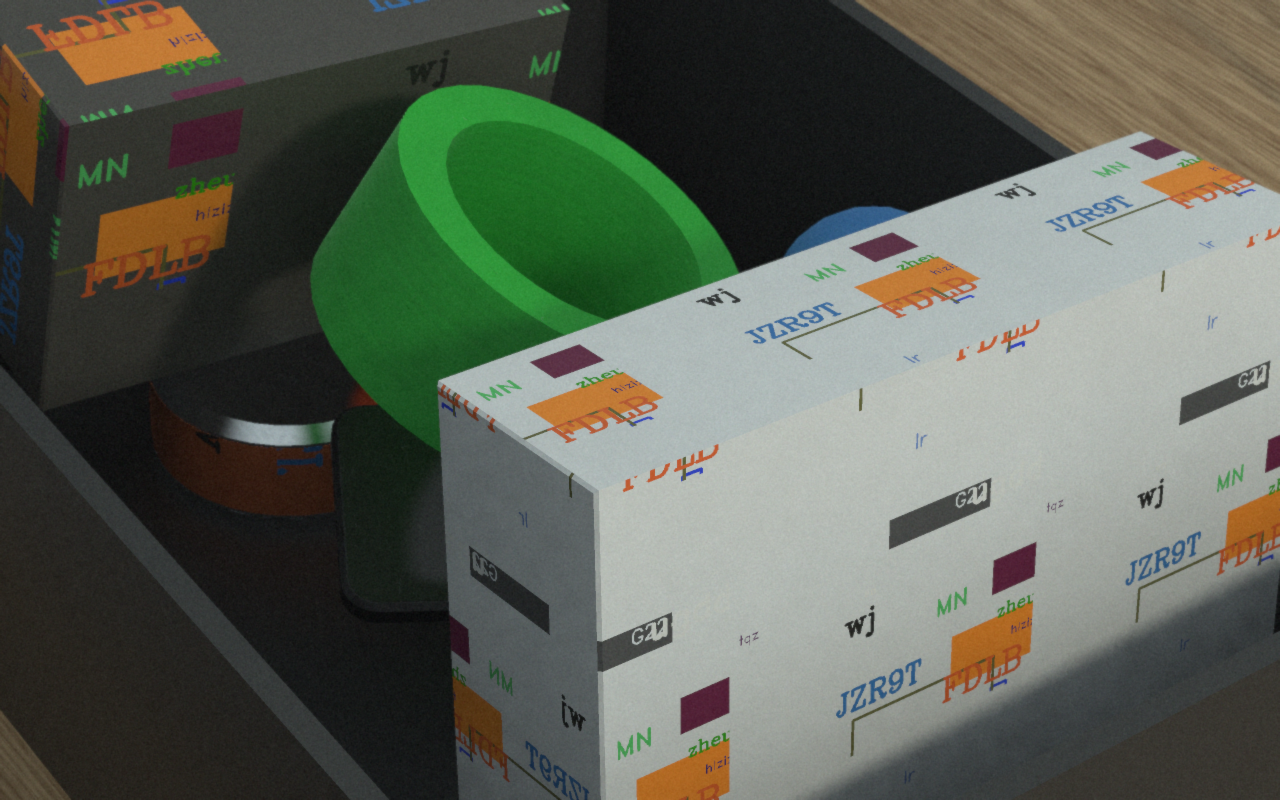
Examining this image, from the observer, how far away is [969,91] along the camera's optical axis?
882 mm

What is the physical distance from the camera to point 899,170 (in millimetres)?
919

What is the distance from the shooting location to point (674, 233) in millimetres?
821

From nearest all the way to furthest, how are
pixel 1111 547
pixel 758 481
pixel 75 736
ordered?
pixel 758 481 < pixel 1111 547 < pixel 75 736

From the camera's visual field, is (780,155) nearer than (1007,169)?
No

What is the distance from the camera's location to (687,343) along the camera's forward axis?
2.237 ft

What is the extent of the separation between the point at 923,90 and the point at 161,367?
23.3cm

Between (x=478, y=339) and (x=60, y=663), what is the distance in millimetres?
136

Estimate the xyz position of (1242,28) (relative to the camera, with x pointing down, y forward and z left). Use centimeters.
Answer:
(-13.9, 115.3, -22.5)

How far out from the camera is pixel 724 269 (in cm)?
81.7

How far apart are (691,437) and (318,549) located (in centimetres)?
26.9

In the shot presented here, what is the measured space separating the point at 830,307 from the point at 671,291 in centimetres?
12.9

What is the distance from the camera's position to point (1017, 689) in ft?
2.422

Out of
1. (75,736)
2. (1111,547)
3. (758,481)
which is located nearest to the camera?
(758,481)

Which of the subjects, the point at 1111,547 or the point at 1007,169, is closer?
the point at 1111,547

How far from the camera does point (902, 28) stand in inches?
44.98

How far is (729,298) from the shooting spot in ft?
2.298

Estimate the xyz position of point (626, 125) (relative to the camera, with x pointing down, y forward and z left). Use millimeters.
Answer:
(-92, 1039, 5)

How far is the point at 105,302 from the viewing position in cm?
82.5

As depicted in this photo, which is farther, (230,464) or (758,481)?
(230,464)

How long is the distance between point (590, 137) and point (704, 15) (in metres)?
0.160

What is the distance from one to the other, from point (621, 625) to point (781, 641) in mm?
48

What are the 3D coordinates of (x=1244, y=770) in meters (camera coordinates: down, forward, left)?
(0.086, 0.714, -0.140)
